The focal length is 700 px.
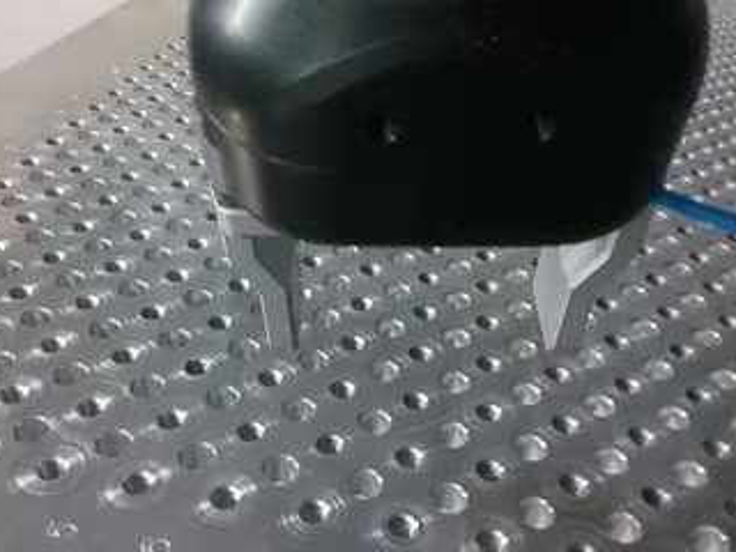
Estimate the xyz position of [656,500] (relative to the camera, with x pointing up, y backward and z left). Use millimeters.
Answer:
(-54, -167, -70)

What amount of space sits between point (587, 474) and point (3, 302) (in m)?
0.17

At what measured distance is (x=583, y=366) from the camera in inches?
8.10

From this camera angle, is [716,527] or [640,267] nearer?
[716,527]

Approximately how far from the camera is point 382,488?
162 millimetres

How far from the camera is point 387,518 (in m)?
0.15

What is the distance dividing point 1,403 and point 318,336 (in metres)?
0.08

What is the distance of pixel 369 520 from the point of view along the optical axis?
6.09 inches

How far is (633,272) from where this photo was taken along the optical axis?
25.2 cm

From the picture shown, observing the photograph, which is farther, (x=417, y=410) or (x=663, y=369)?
(x=663, y=369)

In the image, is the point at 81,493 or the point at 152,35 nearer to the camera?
the point at 81,493

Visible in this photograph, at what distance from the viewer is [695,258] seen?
0.27 m

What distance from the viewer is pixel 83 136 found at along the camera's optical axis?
30.4 centimetres

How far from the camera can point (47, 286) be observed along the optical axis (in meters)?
0.21

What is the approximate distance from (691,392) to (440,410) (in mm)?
76

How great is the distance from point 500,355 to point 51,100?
24.7 centimetres

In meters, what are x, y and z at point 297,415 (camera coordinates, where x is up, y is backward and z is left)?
(-0.036, -0.180, 0.018)
